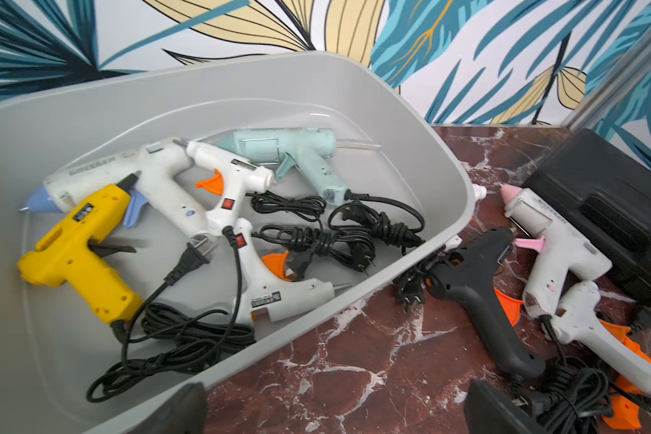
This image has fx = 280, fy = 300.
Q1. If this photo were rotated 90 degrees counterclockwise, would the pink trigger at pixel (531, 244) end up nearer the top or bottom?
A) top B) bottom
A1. A

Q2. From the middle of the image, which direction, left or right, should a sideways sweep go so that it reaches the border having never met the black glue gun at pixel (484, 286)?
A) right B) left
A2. B

